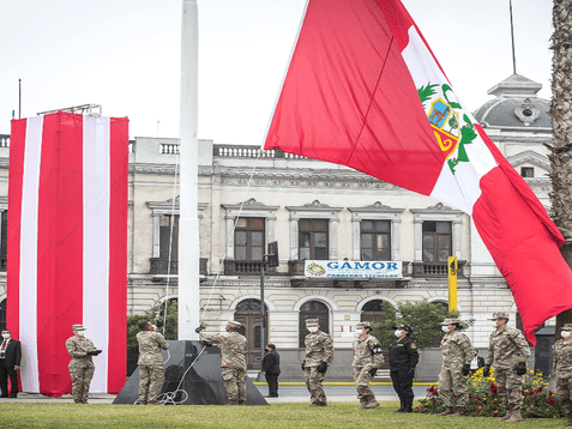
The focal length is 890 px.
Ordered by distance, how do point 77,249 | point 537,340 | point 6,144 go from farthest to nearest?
point 6,144, point 537,340, point 77,249

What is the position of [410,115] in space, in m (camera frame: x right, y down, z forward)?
(1.77, -1.40, 12.63)

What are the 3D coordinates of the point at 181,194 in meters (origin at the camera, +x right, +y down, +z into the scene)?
(-1.80, -0.34, 15.55)

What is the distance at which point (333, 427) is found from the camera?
1155cm

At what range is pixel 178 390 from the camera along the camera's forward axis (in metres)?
15.2

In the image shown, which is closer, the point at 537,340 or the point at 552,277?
the point at 552,277

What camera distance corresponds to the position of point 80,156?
1935cm

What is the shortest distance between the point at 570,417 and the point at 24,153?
1282cm

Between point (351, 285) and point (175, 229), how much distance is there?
7.82 meters

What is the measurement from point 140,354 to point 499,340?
19.4ft

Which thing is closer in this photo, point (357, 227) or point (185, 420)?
point (185, 420)

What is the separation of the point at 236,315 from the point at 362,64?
84.1 ft

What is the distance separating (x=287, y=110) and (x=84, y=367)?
22.7ft

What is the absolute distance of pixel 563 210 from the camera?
1410 cm

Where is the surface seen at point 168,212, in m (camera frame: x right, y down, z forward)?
(-4.86, -0.07, 37.26)

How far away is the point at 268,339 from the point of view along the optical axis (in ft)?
122

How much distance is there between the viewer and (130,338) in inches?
1272

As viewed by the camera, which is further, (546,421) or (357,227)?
(357,227)

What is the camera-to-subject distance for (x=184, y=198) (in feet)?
50.9

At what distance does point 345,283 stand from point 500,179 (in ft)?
85.7

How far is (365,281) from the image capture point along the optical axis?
125 feet

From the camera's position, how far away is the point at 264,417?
41.0 ft

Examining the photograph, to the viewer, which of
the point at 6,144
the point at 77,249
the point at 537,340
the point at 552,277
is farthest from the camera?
the point at 6,144
